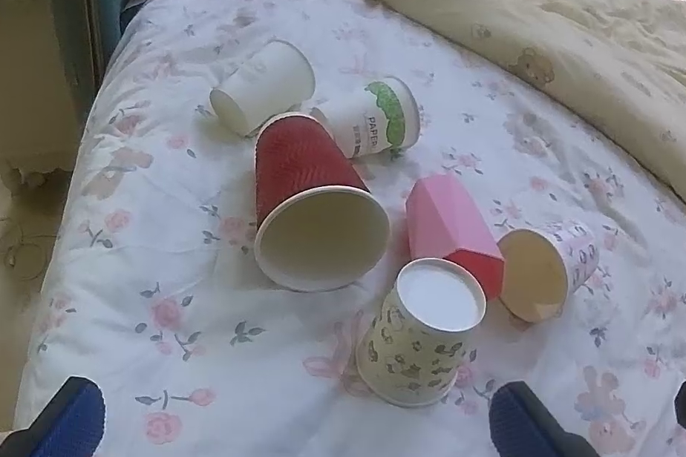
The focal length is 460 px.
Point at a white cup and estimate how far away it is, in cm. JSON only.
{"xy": [263, 89], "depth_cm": 39.0}
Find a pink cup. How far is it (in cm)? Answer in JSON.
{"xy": [453, 226], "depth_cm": 29.3}
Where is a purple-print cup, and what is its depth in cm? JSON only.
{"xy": [549, 263], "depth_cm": 28.1}
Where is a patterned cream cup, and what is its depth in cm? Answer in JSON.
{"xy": [423, 345], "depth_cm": 23.6}
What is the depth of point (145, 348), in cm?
27.0
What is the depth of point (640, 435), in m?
0.248
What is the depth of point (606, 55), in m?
0.532
